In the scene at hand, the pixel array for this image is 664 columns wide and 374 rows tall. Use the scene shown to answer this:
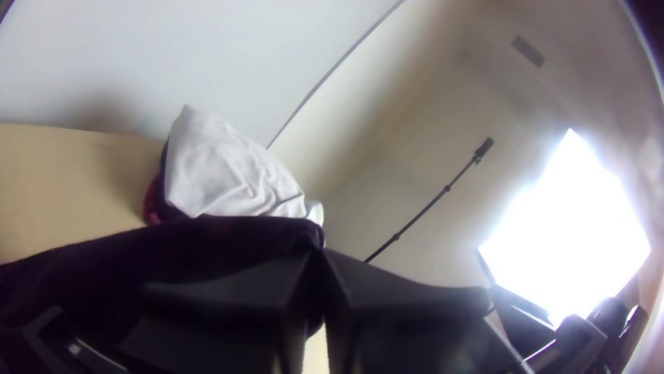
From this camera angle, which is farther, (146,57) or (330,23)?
(330,23)

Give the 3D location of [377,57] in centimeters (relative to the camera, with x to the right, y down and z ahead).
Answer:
(25.9, -55.4, 85.1)

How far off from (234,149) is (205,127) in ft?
0.192

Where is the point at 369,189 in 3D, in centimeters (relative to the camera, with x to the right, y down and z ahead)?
(37.4, -1.5, 161.5)

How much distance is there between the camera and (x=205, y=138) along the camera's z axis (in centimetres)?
31.3

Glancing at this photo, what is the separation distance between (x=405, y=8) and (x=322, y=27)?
16.48 inches

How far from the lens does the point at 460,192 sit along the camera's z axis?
133.4 cm

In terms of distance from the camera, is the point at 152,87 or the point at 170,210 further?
the point at 152,87

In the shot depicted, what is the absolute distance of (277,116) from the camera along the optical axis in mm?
785

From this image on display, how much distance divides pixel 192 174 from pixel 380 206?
143.5 centimetres

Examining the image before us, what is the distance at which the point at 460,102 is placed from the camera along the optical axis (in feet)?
4.352

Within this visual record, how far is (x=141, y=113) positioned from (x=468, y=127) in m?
1.690

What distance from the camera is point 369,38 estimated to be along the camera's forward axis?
731mm

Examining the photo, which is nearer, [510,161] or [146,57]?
[146,57]

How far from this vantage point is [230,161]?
329 millimetres

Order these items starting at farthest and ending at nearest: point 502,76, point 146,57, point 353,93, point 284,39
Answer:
point 502,76, point 353,93, point 284,39, point 146,57

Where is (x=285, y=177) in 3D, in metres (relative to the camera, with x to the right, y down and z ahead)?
(-0.054, -0.025, 0.427)

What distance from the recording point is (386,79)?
103.8 cm

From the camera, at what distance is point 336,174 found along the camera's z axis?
1.528 meters

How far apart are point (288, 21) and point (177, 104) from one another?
0.347 m

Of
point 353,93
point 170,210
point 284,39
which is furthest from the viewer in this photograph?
point 353,93

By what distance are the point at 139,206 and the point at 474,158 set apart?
3.547ft

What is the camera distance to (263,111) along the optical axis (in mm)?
720
